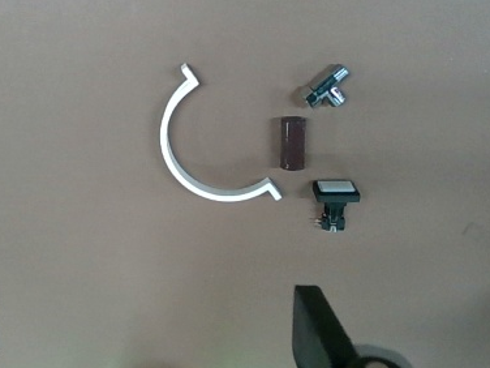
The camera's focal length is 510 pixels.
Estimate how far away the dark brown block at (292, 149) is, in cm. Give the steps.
Physical span ~ 6.5 cm
Edge pixels: (292, 116), (292, 170)
Span in the image = 170 - 116 = 54 px
Distance = focal length * physical span / span in the image = 510 * 6.5 / 54 = 61.4 cm
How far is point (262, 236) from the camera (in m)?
0.65
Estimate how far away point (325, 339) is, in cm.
11.9
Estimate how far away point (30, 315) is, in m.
0.70
